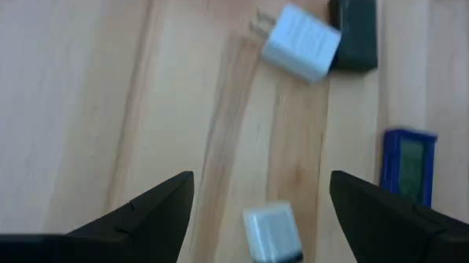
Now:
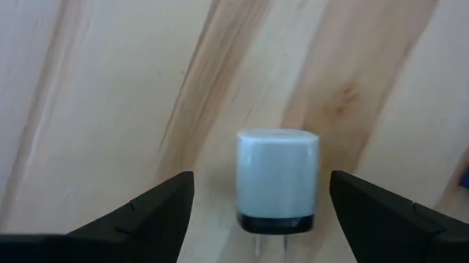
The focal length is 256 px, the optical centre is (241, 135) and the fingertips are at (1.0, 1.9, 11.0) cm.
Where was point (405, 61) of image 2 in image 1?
[323, 144]
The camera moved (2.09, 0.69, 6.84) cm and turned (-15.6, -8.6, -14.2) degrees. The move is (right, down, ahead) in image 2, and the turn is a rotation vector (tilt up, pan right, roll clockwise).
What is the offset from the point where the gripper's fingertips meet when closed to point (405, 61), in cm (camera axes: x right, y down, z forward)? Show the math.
Same point in image 1: (323, 144)
Lens distortion: small
Corrected for the turn = (323, 144) rotated by (15.6, 8.6, 14.2) degrees = (373, 99)
Shift in y = 99 − 61 = 38 px
Pixels from centre = 99 − 135 = -36 px
Depth = (focal length × move down − pixels from centre × move ahead) ÷ shift = (256 × 0.69 − (-36) × 6.84) ÷ 38 = (176.64 − (-246.24)) ÷ 38 = 422.88 ÷ 38 = 11.1 cm
Right of the camera = (x − centre x) × depth ÷ focal length = (405 − 241) × 11.1 ÷ 256 = 7.1 cm
Down from the camera = (y − centre y) × depth ÷ focal length = (61 − 135) × 11.1 ÷ 256 = -3.2 cm
From the fingertips = (right, down, depth) − fingertips = (7.1, -3.2, 11.1) − (1.0, 1.9, 11.0) = (6.1, -5.1, 0.1) cm
Between the fingers? no
